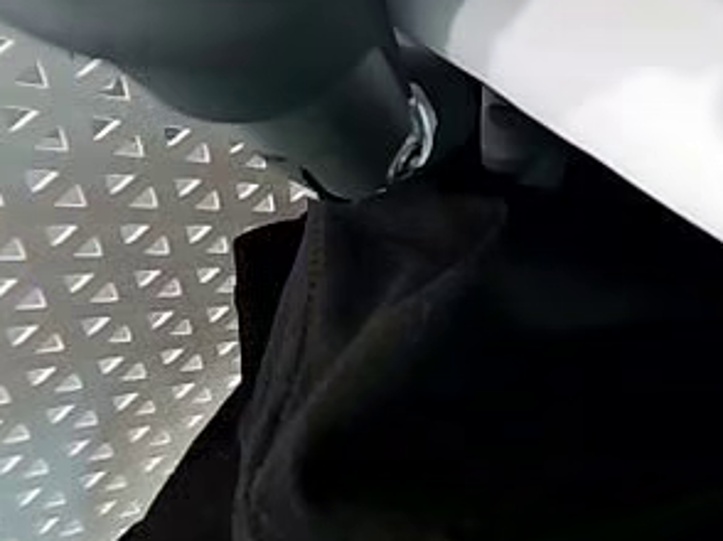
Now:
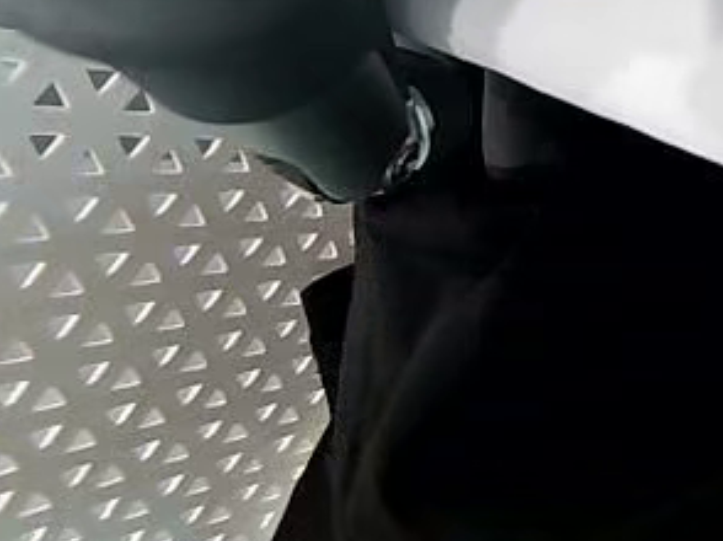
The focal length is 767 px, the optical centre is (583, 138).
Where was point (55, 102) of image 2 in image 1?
hidden
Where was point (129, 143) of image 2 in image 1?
hidden
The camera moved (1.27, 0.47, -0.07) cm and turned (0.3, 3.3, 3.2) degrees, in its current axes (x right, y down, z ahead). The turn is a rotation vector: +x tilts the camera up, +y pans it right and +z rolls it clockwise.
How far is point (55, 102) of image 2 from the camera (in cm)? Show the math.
Match in image 1: hidden, so can't triangulate
Depth by eye ≈ 15.1 cm
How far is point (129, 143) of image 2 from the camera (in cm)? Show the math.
Match in image 1: hidden, so can't triangulate
Depth by eye ≈ 16.5 cm
